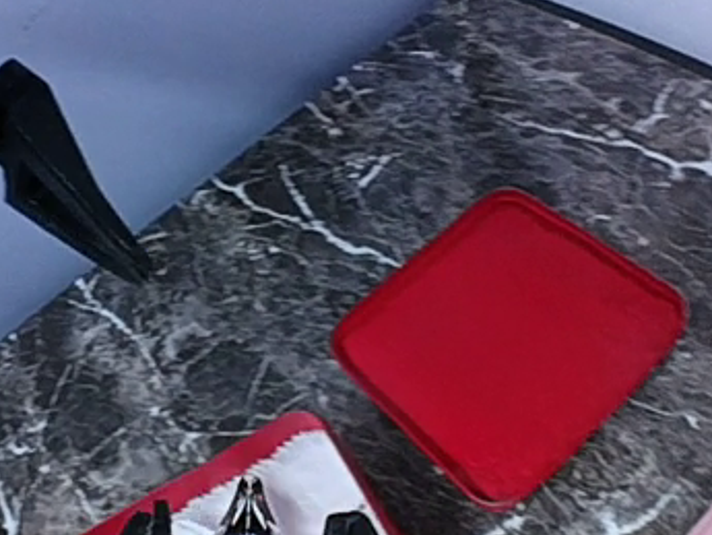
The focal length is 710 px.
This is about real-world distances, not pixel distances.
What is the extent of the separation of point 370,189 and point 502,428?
9.53 inches

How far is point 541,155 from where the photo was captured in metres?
0.55

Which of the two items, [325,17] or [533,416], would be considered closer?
[533,416]

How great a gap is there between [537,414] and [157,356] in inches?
11.61

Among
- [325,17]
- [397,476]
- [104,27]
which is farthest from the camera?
[325,17]

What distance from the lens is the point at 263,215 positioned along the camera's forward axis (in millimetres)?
604

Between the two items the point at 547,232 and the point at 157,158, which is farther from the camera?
the point at 157,158

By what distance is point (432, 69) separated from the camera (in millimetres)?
653

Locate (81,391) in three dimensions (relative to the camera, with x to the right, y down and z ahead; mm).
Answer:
(-221, 105, 543)

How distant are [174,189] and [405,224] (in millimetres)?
270

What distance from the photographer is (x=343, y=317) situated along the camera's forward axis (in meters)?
0.51

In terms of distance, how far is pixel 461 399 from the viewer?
44.7 centimetres

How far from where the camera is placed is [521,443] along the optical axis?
0.41 metres

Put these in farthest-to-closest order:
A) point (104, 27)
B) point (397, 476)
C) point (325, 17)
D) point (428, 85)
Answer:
1. point (325, 17)
2. point (428, 85)
3. point (104, 27)
4. point (397, 476)

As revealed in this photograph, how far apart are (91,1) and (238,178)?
0.691ft

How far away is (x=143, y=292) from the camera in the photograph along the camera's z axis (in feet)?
1.95

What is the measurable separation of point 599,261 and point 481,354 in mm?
105

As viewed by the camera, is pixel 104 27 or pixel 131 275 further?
pixel 104 27

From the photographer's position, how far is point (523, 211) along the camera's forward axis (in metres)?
0.52

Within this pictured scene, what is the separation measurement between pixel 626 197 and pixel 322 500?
0.984 feet

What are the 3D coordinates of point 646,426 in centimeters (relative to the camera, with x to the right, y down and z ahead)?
(17.6, 9.8, 39.9)

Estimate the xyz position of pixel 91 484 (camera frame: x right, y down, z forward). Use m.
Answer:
(-0.191, 0.167, 0.488)

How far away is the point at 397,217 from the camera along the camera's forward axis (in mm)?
557
